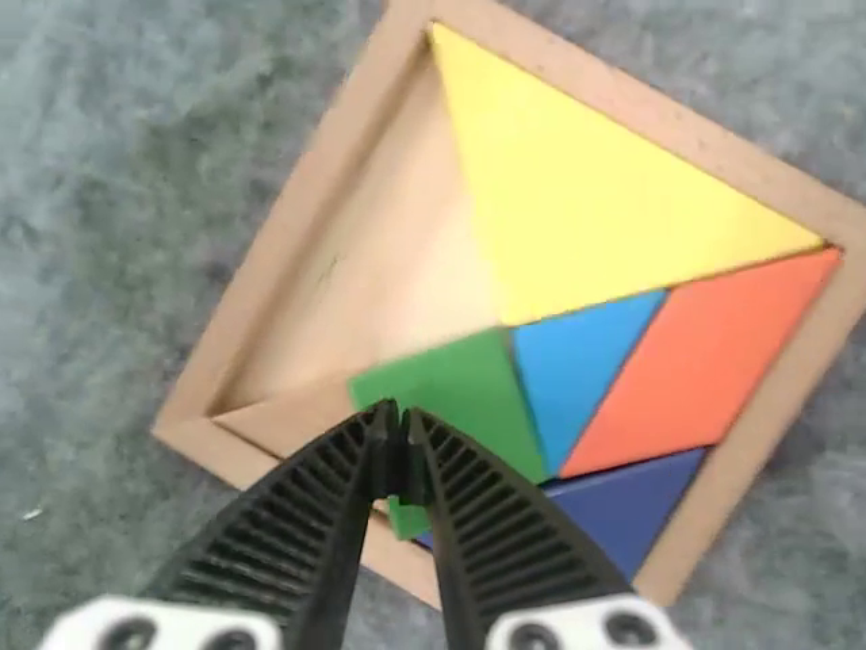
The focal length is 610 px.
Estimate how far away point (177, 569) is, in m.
0.083
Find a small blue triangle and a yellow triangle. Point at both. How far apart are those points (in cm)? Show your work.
Small blue triangle: pixel (570, 355), depth ~ 13.2 cm
Yellow triangle: pixel (590, 215), depth ~ 13.1 cm
Difference across the image ~ 3.0 cm
Depth difference = 13.2 - 13.1 = 0.1 cm
Distance = sqrt(difference across the image**2 + depth difference**2) = sqrt(3.0**2 + 0.1**2) = 3.0 cm
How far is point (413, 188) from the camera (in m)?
0.140
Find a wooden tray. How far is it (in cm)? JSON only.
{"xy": [366, 237], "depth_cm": 14.1}
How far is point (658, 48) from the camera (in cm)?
13.7
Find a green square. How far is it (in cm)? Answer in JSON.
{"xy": [462, 379], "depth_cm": 13.5}
